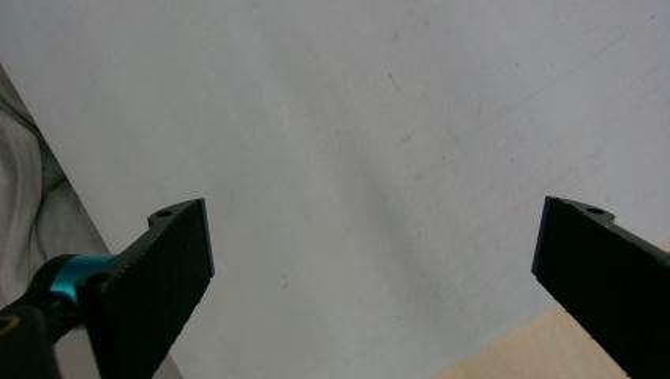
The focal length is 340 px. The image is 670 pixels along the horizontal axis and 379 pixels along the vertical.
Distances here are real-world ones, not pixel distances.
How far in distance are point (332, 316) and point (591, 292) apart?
7.16 inches

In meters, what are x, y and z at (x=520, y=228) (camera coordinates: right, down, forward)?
(0.124, 0.026, 0.227)

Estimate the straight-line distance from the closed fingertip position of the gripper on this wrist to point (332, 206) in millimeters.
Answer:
126

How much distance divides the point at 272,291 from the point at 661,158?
27.1cm

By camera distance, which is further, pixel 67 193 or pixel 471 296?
pixel 67 193

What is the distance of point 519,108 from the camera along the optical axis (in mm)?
228

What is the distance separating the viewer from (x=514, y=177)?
228mm

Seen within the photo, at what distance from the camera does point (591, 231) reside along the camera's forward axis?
3.08 inches

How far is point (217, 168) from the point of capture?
0.806 feet

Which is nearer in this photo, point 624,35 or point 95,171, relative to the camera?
point 624,35

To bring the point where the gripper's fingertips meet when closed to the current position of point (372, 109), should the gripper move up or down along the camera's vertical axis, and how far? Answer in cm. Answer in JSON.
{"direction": "up", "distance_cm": 6.1}

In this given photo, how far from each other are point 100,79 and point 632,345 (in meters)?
0.32

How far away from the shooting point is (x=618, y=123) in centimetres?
22.2

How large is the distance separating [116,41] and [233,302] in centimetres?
21.1

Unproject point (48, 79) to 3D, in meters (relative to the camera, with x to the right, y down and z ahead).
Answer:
(-0.217, -0.083, 0.258)

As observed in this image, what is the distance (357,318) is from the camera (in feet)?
0.77

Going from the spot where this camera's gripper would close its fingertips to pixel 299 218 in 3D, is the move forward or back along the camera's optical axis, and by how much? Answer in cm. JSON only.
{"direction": "forward", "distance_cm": 12.8}

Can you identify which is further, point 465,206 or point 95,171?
point 95,171

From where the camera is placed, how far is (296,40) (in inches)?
9.52

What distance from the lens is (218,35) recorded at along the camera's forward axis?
0.25 metres

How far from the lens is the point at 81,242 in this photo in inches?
14.73

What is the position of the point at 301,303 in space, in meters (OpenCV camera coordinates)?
(-0.023, 0.080, 0.239)

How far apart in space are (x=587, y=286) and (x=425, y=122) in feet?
0.55

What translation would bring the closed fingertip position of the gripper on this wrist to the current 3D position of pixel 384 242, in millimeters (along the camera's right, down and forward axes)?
(25, 30, 122)
